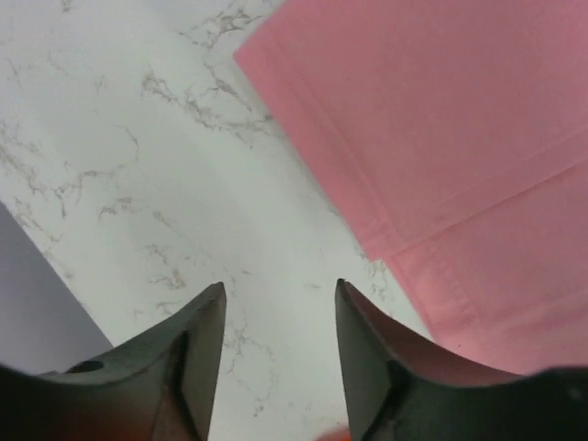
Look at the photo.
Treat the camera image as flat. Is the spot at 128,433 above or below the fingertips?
In the camera image, the spot at 128,433 is below the fingertips.
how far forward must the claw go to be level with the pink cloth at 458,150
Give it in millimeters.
The pink cloth at 458,150: 68 mm.
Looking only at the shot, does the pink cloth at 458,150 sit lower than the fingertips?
No.
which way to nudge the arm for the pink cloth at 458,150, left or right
The answer is right.
